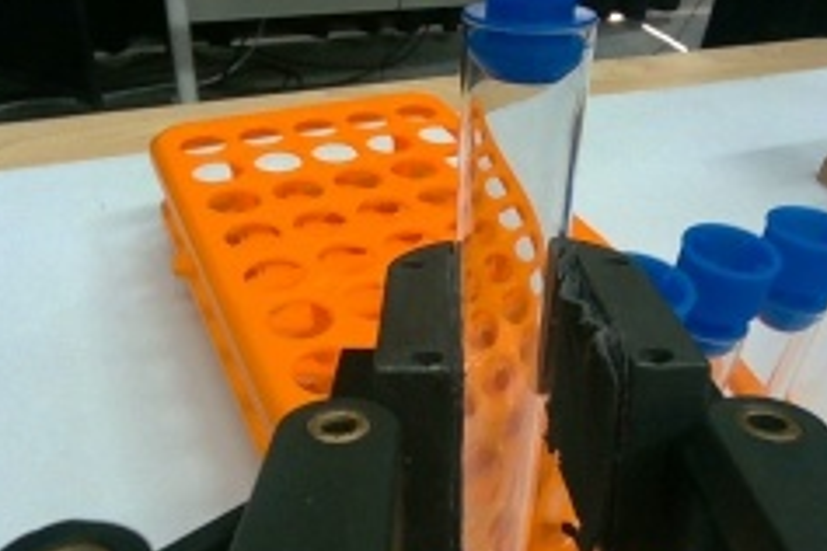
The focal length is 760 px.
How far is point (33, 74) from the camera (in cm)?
159.5
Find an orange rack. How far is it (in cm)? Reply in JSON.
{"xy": [308, 190], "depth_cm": 27.2}
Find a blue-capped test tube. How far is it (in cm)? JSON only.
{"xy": [814, 238], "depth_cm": 13.4}
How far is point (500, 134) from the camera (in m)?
0.073
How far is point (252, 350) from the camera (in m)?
0.199
